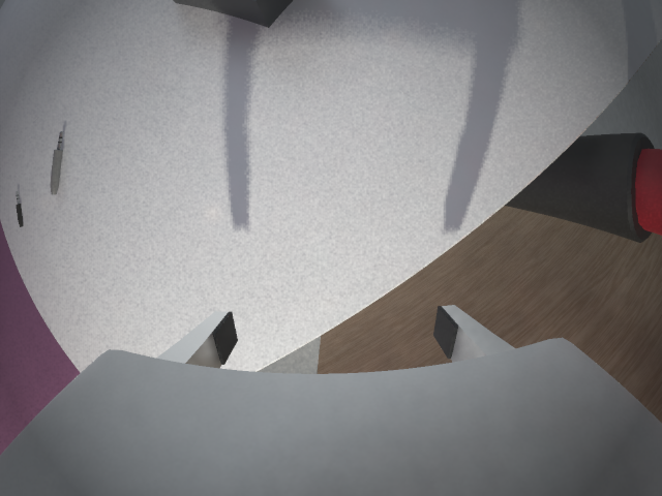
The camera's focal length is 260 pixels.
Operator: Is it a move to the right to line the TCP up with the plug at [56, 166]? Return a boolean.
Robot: false
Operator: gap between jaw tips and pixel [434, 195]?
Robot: around 7.6 centimeters
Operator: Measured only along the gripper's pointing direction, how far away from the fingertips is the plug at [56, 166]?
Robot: around 2.3 centimeters
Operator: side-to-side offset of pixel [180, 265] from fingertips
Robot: 8.6 centimeters to the left
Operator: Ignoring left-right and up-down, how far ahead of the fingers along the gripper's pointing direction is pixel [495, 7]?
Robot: around 2.1 centimeters
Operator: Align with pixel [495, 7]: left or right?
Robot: right
